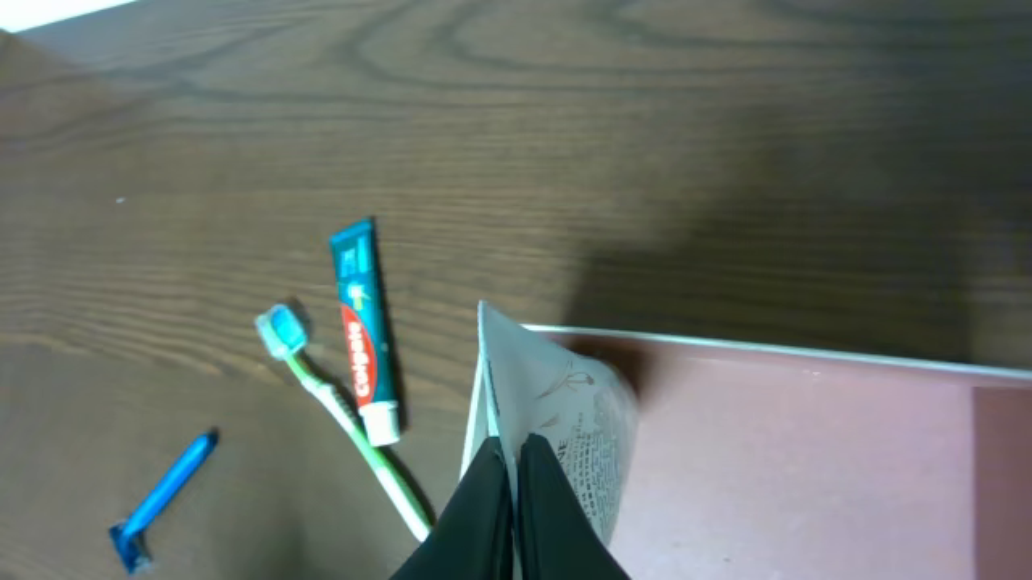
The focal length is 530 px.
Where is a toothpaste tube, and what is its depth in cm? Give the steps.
Position in the image: (352, 248)
Edges: (350, 225), (380, 445)
Span in pixels = √((380 − 350)² + (445 − 225)²) = 222 px
True span ≈ 14.6 cm
Depth = focal length × true span / span in pixels = 530 × 14.6 / 222 = 34.9 cm
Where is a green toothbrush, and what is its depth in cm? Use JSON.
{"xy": [281, 329], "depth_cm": 35.5}
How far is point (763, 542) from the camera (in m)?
0.239
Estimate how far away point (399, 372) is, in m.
0.328
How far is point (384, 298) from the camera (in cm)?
34.2
